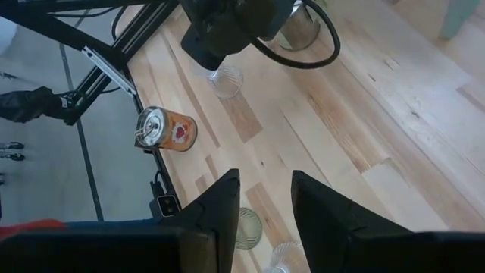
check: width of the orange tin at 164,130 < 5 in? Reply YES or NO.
YES
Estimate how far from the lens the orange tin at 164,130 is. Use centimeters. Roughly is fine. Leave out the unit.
44
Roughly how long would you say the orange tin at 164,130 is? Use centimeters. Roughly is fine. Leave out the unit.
11
